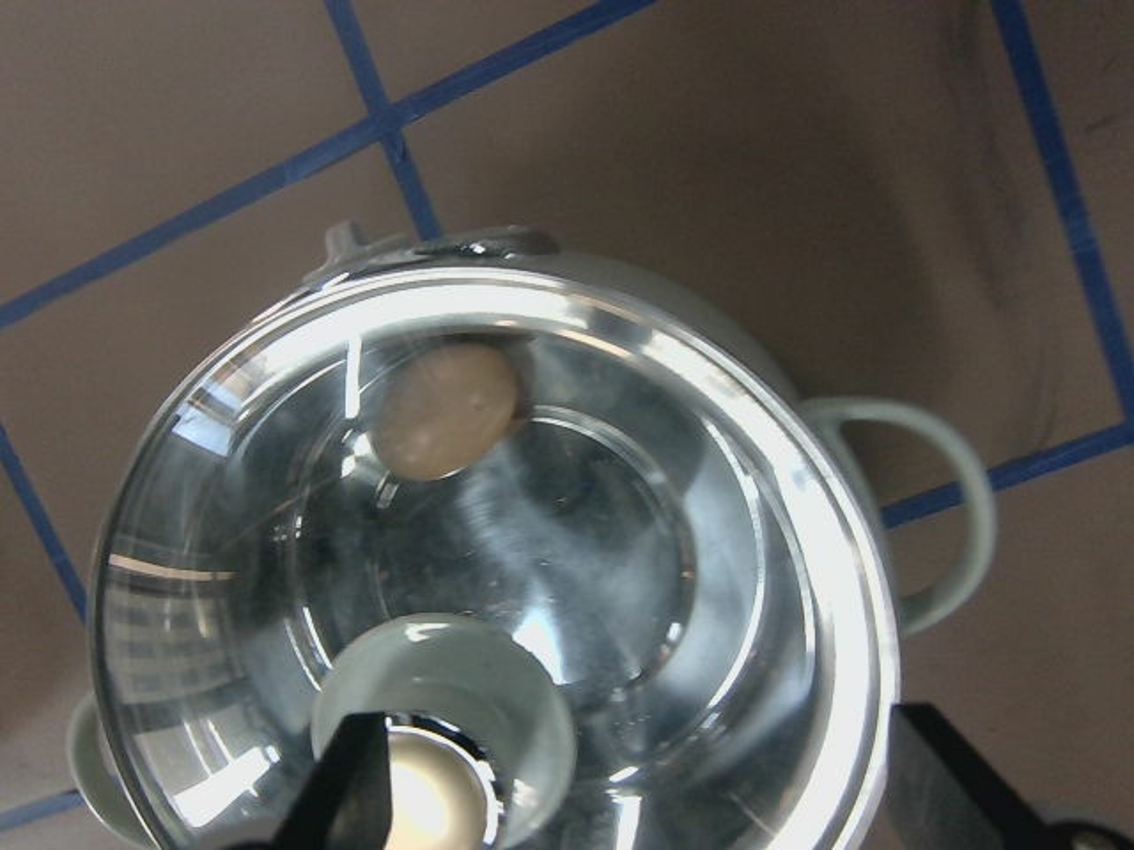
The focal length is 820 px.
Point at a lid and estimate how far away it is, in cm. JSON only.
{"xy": [498, 441], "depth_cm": 31.9}
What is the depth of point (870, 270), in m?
0.356
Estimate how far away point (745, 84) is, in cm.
34.9
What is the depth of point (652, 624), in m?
0.331
